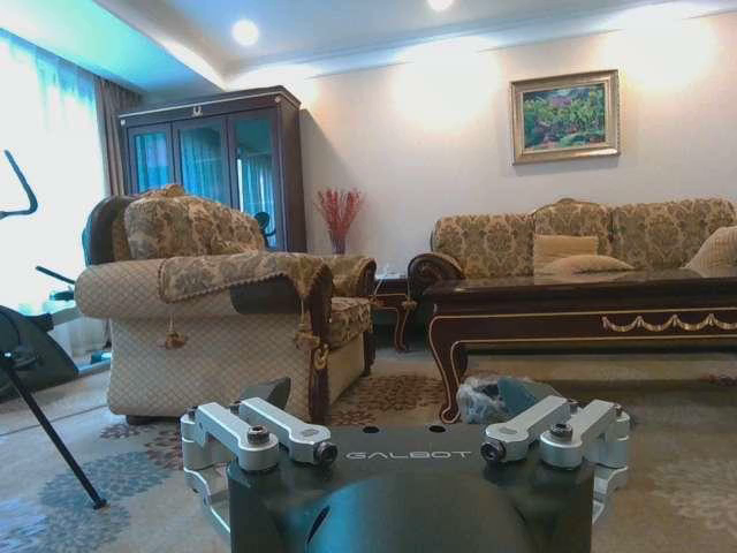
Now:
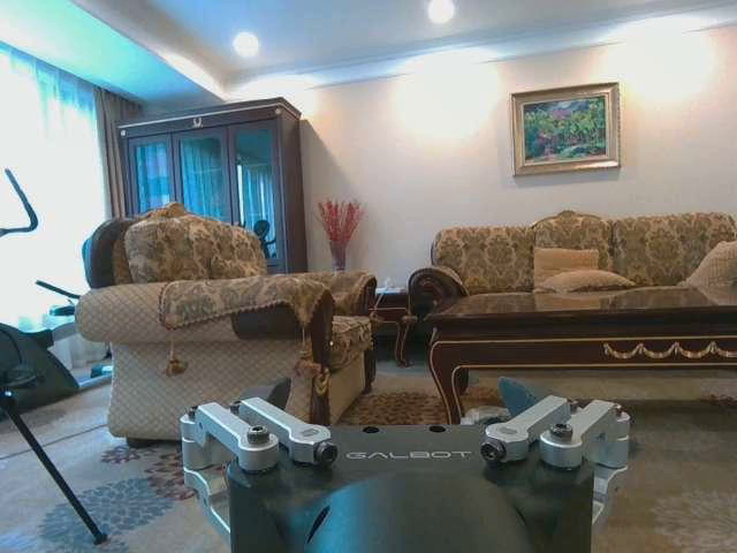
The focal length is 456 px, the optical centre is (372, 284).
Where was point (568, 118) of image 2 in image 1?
[567, 105]
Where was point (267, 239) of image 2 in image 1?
[267, 230]
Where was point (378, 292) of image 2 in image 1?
[377, 277]
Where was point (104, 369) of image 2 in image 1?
[103, 356]
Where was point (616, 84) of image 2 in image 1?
[616, 72]
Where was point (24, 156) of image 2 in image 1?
[24, 143]
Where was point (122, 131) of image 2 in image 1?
[122, 121]
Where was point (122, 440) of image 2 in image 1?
[122, 418]
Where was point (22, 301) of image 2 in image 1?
[22, 286]
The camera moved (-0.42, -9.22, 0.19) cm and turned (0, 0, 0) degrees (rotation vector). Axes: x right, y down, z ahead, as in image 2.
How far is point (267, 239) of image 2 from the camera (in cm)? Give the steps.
Same point in image 1: (267, 230)
Lens distortion: small
With the camera's turn undone = (267, 230) rotated by (0, 0, 0) degrees = (267, 230)
Disparity in y = 230 − 239 = -9 px, too small to triangulate
Estimated depth ≈ 375.9 cm
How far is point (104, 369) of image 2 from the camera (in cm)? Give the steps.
Same point in image 1: (103, 356)
Lens distortion: small
With the camera's turn undone = (103, 356) rotated by (0, 0, 0) degrees = (103, 356)
Disparity in y = 356 − 369 = -13 px
Pixels from centre = 356 − 284 = 72 px
Depth = (focal length × move down − pixels from centre × move ahead) / disparity = (456 × (-9.22) − 72 × 0.19) / (-13) = (-4204.32 − 13.68) / (-13) = -4218 / (-13) = 324.5 cm
